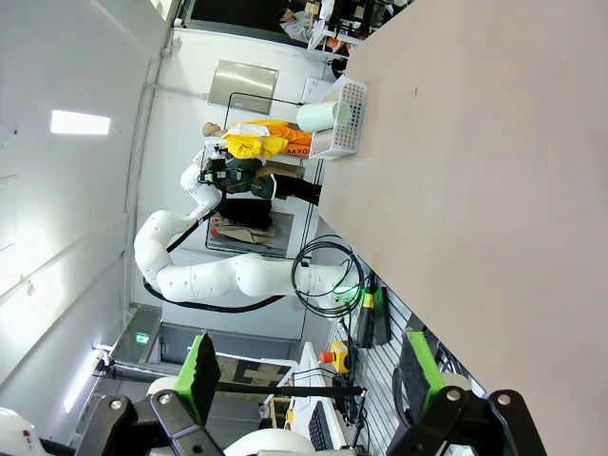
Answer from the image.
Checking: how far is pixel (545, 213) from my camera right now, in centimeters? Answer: ~27.8 cm.
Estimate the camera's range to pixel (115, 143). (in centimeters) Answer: ~305.6 cm.
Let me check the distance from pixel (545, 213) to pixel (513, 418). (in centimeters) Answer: ~27.5 cm.
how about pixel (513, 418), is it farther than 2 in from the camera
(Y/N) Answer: Y.
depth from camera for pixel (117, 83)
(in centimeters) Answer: ~268.5 cm.
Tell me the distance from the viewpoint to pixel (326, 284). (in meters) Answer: ~1.047 m.
